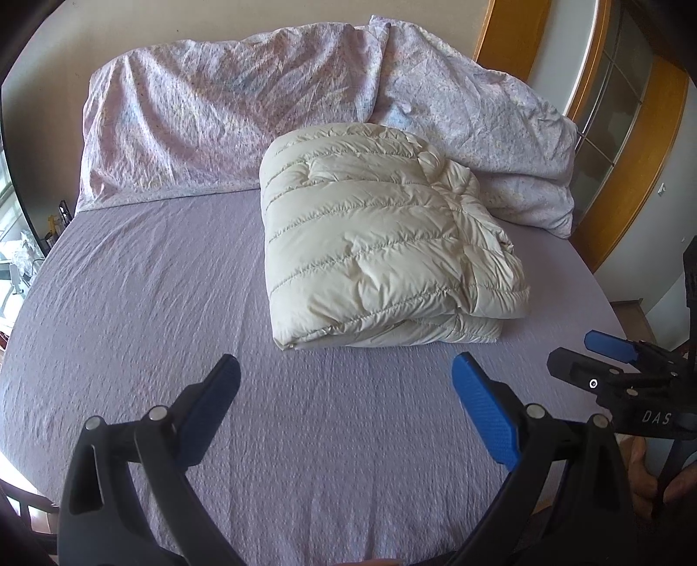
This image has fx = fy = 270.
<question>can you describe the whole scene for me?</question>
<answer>a folded, cream-colored quilted item sits on a bed with a plain purple-grey sheet, with patterned fabric bunched along the back. dark gripper jaws with blue pads show at the bottom, and another gripper is being held at the right. behind the bed there's a beige wall, and some wood and glass panels are at the upper right.</answer>
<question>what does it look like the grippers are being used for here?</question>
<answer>it looks like someone is folding a puffy quilted item using hand-held grippers.</answer>
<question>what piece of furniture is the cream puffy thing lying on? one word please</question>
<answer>bed</answer>
<question>What's farther from the viewpoint: the lavender bed sheet at pixel (152, 304) or the point at (410, 64)?</question>
<answer>That's the point at (410, 64).</answer>
